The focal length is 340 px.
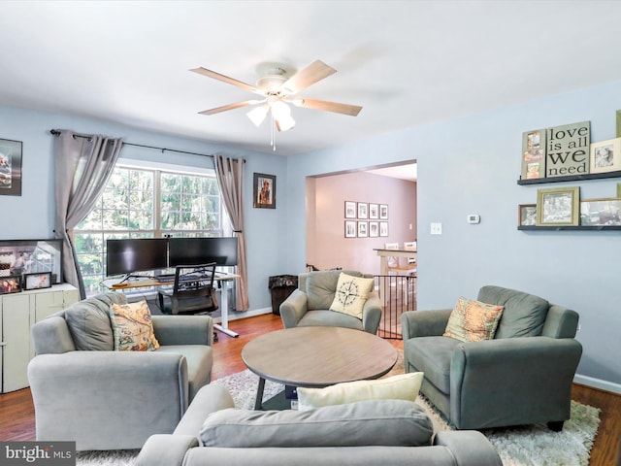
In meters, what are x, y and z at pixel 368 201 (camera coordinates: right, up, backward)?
(1.26, 0.69, -7.41)

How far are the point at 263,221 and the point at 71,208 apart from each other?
2531 millimetres

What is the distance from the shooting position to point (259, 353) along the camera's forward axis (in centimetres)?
233

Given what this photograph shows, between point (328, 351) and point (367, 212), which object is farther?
point (367, 212)

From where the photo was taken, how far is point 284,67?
247 cm

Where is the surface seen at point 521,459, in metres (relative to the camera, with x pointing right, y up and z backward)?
(1.21, -1.29, -1.94)

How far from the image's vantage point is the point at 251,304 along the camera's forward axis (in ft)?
17.1

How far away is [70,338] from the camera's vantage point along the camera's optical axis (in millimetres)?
2070

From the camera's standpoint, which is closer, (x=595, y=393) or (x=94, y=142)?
(x=595, y=393)

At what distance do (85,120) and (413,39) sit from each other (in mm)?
3503

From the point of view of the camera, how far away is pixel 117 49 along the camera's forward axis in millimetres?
2238

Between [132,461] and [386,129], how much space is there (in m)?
3.86

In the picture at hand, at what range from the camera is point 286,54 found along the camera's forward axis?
2.30m

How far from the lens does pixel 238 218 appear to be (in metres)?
4.95

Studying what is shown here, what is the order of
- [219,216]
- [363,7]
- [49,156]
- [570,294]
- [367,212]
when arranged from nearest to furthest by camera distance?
1. [363,7]
2. [570,294]
3. [49,156]
4. [219,216]
5. [367,212]

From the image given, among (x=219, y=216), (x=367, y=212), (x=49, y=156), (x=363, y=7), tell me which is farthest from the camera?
(x=367, y=212)

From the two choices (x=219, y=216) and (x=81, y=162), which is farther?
(x=219, y=216)

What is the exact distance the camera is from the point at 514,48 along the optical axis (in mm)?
2238

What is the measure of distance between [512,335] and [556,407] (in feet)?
1.55

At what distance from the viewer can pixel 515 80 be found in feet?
8.93

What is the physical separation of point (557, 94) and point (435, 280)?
2.10m

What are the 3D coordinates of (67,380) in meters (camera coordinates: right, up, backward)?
(-1.35, -0.82, -1.89)

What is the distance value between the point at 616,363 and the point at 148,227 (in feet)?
16.3
